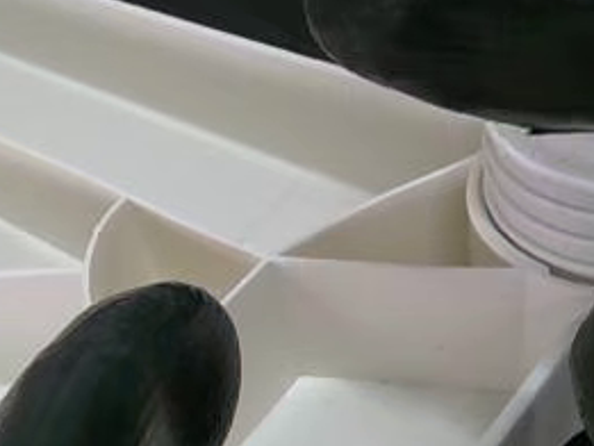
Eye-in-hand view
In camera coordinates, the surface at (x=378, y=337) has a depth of 15.9 centimetres.
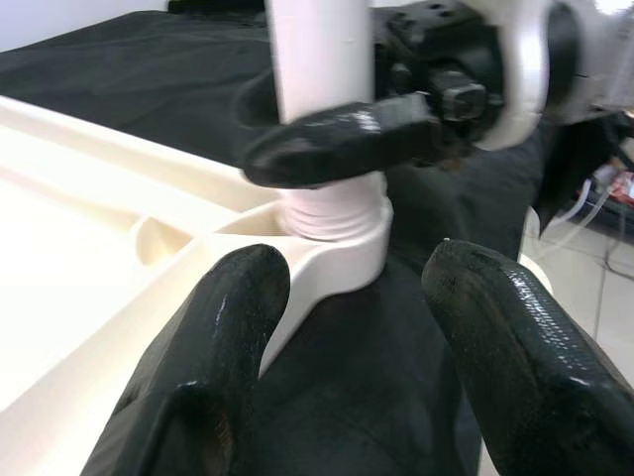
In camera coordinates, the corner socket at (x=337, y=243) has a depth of 18.9 centimetres.
